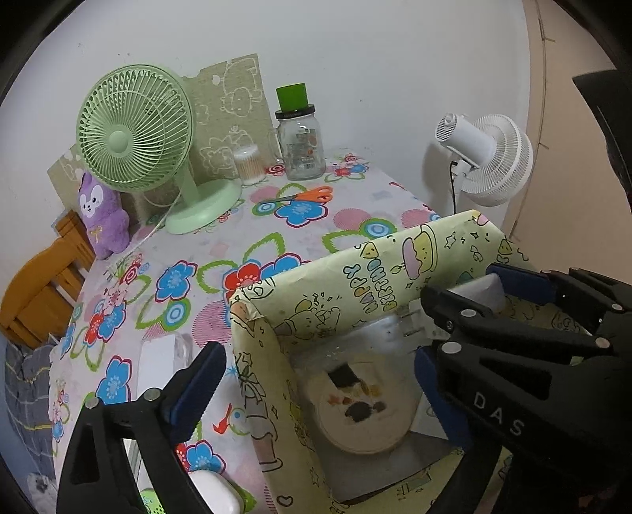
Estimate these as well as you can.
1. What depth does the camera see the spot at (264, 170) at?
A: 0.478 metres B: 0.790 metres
A: 0.478 metres
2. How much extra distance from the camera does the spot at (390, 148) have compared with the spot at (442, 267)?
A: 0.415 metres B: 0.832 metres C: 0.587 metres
A: 0.415 metres
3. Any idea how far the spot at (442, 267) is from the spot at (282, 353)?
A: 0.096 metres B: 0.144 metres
B: 0.144 metres
